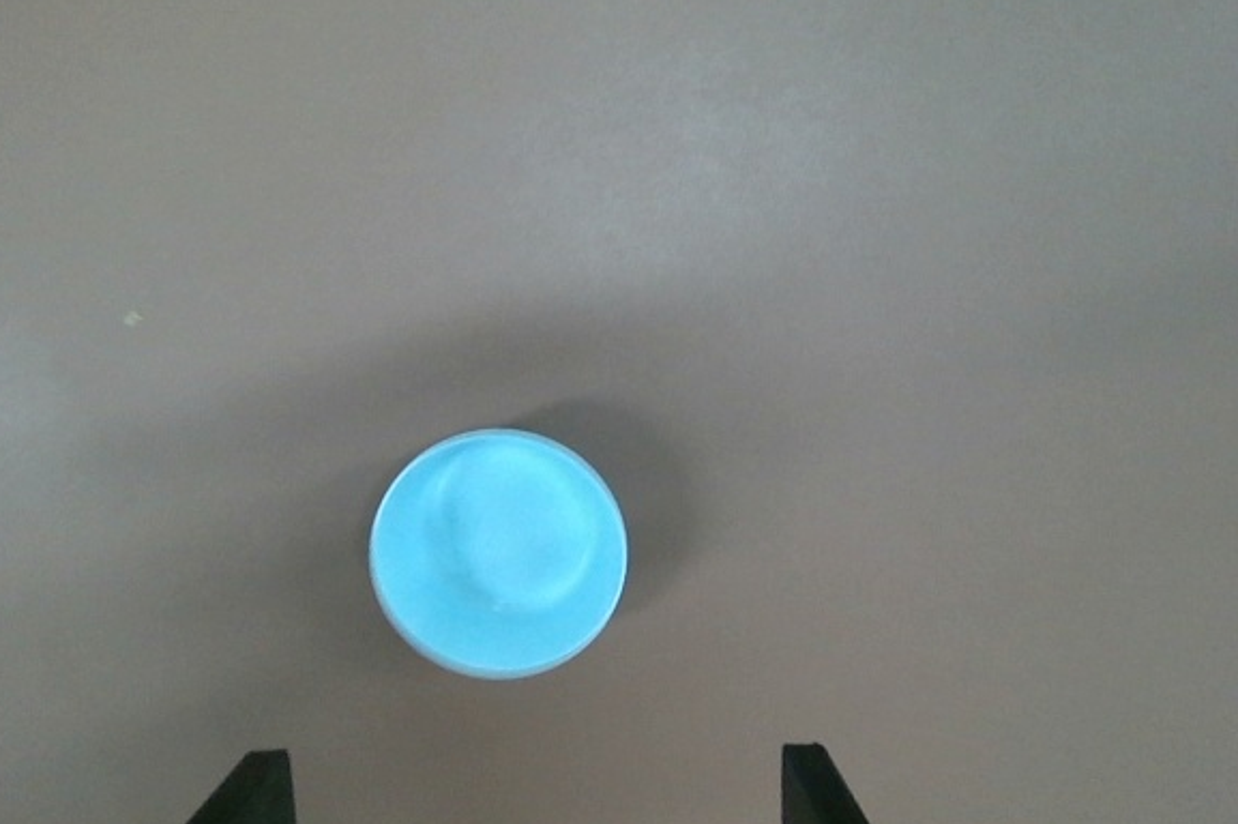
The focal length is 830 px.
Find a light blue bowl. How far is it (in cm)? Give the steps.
Location: (498, 531)
Edge pixels: (370, 553), (625, 553)
Size in the image = 625 - 370 = 255 px
Actual size ≈ 12.1 cm
Distance from the camera = focal length * actual size / size in the image = 830 * 12.1 / 255 = 39.4 cm
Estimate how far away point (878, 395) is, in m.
0.417
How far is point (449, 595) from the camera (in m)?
0.427
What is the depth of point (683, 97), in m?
0.385
